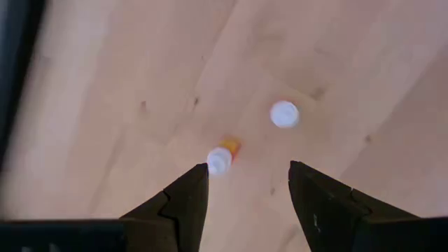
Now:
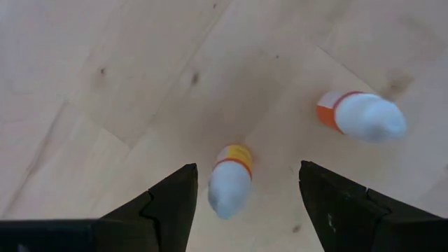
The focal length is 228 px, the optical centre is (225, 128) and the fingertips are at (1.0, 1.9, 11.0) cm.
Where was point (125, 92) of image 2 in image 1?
[157, 114]
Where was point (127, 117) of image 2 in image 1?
[160, 129]
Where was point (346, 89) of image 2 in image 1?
[287, 97]
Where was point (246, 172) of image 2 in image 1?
[231, 156]
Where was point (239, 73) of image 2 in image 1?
[222, 94]
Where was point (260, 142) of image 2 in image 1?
[241, 133]
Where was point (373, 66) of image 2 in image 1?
[302, 80]
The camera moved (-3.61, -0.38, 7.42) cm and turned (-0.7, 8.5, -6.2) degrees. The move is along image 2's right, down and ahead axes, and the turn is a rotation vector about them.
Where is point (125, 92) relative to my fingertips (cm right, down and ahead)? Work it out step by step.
In image 1: (157, 114)
Lens distortion: small
Corrected for the turn = (157, 114) rotated by (0.7, -8.5, 6.2) degrees = (120, 101)
Shift in y = 101 - 92 = 9 px, too small to triangulate
Depth ~ 12.8 cm
Right of the camera = (x - centre x) * depth / focal length = (125 - 225) * 12.8 / 228 = -5.6 cm
Down from the camera = (y - centre y) * depth / focal length = (92 - 128) * 12.8 / 228 = -2.0 cm
Offset = (right, down, depth) - fingertips = (-5.6, -2.0, 12.8) - (1.0, 1.9, 11.0) = (-6.6, -3.9, 1.8) cm
Between the fingers? no
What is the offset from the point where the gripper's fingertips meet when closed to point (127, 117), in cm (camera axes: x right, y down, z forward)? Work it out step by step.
In image 1: (160, 129)
Lens distortion: small
Corrected for the turn = (160, 129) rotated by (0.7, -8.5, 6.2) degrees = (122, 117)
Shift in x = 122 - 127 = -5 px, too small to triangulate
Depth ~ 13.1 cm
Right of the camera = (x - centre x) * depth / focal length = (127 - 225) * 13.1 / 228 = -5.6 cm
Down from the camera = (y - centre y) * depth / focal length = (117 - 128) * 13.1 / 228 = -0.6 cm
Offset = (right, down, depth) - fingertips = (-5.6, -0.6, 13.1) - (1.0, 1.9, 11.0) = (-6.6, -2.5, 2.1) cm
Between the fingers? no
